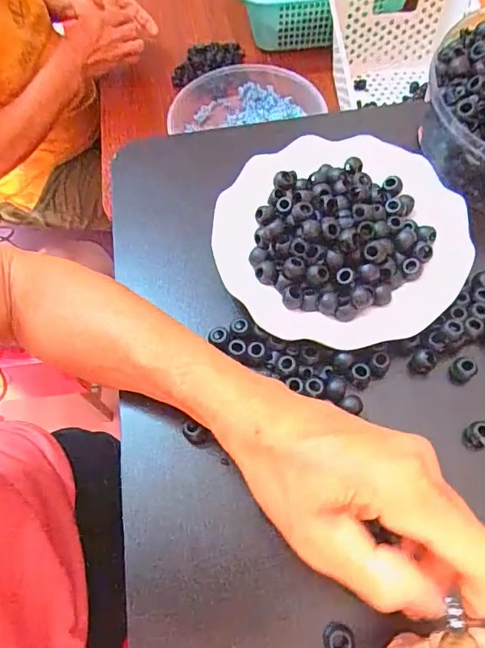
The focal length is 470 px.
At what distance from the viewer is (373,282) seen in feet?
1.05

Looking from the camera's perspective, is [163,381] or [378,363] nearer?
[163,381]

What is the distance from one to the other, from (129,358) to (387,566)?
17.4 cm

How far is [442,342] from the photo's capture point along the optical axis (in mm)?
306

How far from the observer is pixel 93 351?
0.948ft

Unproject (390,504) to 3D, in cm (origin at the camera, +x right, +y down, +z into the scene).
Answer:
(5.9, 7.2, 17.8)

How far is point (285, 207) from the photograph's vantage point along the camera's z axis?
356mm

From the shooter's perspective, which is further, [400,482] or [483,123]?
[483,123]

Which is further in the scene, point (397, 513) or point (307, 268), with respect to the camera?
point (307, 268)

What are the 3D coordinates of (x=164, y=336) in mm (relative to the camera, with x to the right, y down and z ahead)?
(-47, 8, 283)

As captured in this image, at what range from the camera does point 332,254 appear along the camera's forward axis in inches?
12.51

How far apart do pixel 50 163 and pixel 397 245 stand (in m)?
0.80

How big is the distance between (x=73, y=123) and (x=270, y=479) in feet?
2.75

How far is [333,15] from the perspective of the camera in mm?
718

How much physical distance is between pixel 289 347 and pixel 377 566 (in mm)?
160

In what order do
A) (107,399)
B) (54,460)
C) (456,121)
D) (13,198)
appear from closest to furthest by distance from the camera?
(456,121) < (54,460) < (13,198) < (107,399)

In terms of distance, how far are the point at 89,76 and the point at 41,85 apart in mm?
81

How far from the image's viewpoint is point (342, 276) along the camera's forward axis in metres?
0.32

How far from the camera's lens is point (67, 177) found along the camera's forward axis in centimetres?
94.0

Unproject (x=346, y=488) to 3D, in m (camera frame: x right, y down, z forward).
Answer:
(0.042, 0.067, 0.185)

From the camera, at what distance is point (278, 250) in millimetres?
336

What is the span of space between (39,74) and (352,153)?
621 millimetres

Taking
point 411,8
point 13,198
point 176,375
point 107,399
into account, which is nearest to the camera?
point 176,375
